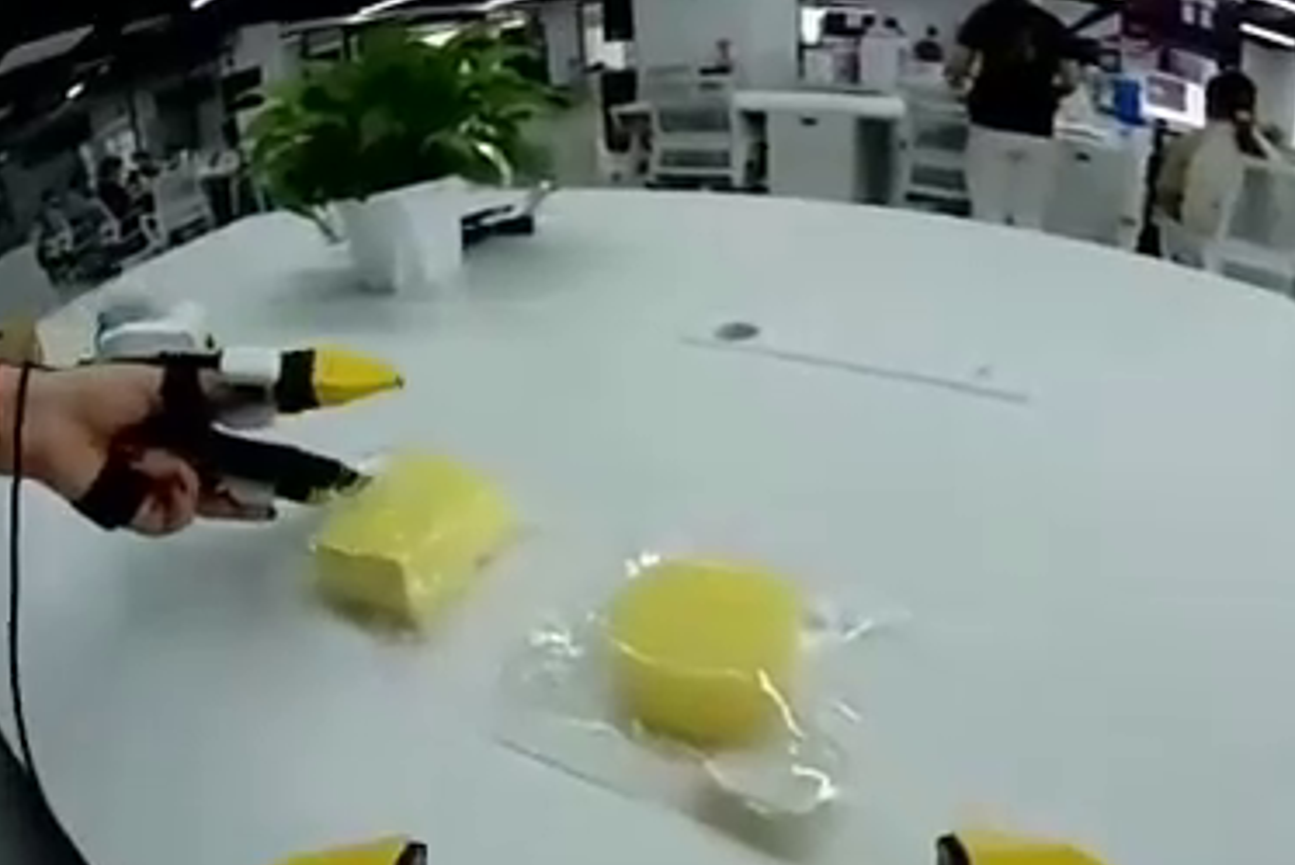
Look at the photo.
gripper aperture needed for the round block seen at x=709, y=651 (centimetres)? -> 8.1 centimetres.
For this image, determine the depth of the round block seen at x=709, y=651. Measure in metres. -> 0.283 metres.
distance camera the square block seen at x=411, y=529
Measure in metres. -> 0.353 metres.
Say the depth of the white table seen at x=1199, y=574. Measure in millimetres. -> 345 millimetres.
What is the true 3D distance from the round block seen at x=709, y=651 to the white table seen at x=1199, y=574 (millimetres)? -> 293 millimetres.
